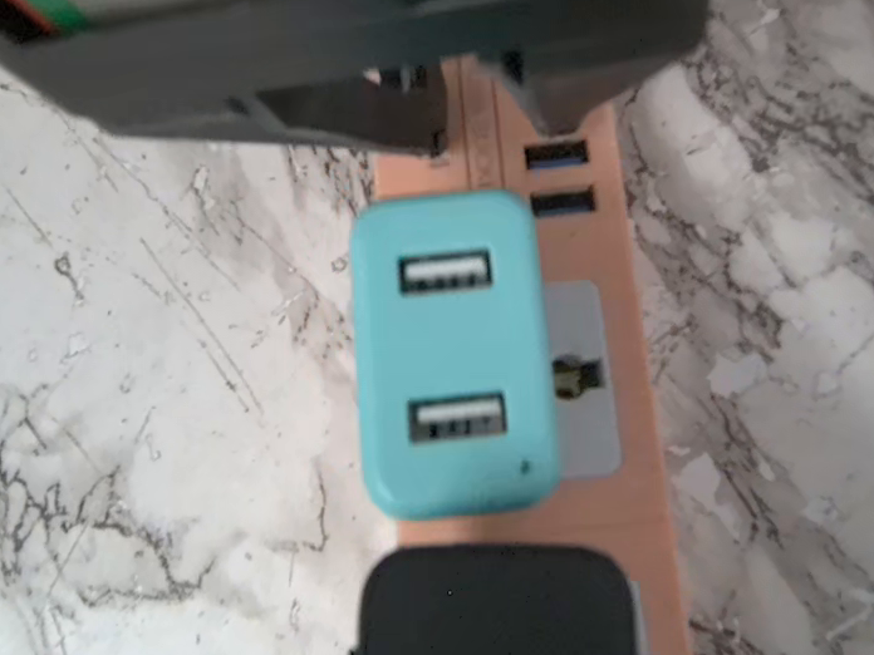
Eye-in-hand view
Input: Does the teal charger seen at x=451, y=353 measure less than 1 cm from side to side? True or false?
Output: False.
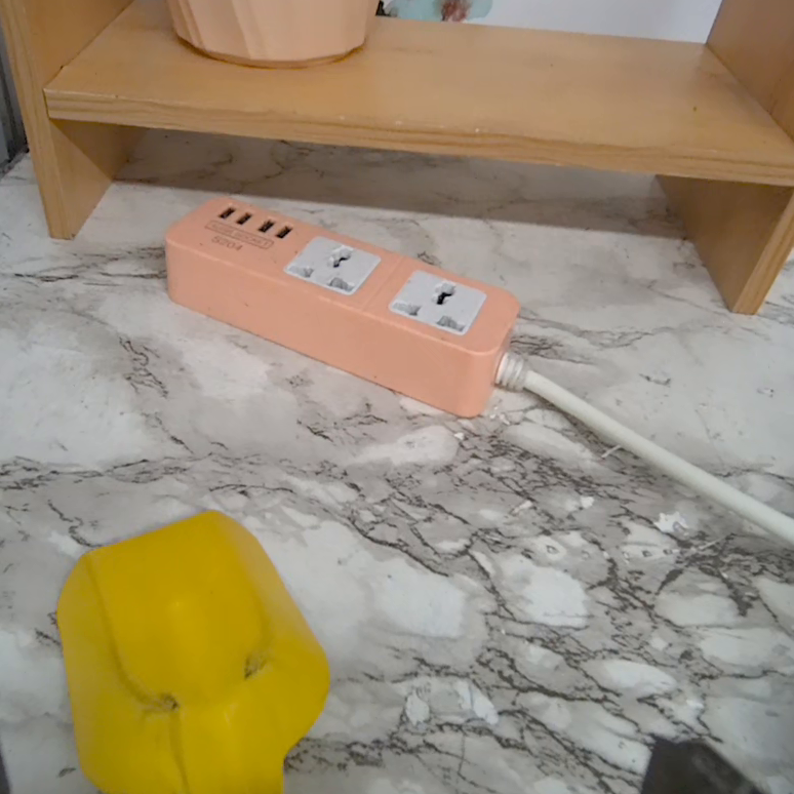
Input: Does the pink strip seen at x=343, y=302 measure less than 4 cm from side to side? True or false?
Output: False.
